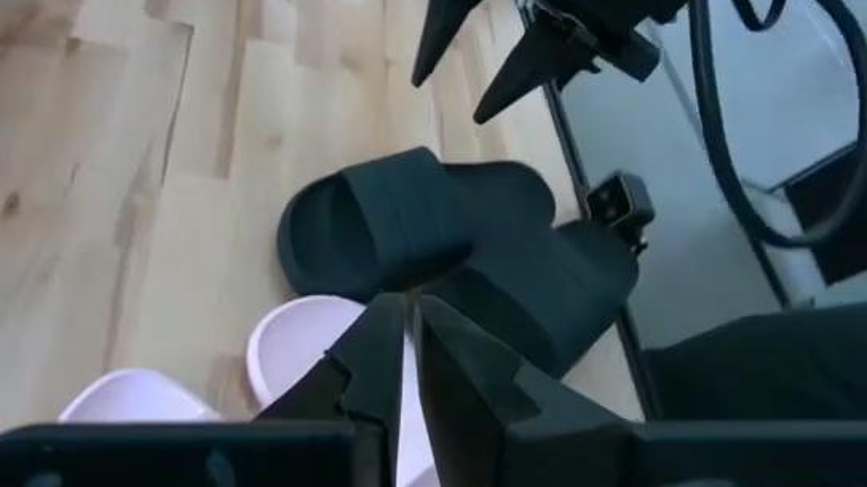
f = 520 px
Teleop here, how wide is the black slide at (x=384, y=222) so I can set the jaws, in mm? Roughly is fine. Digits only.

90

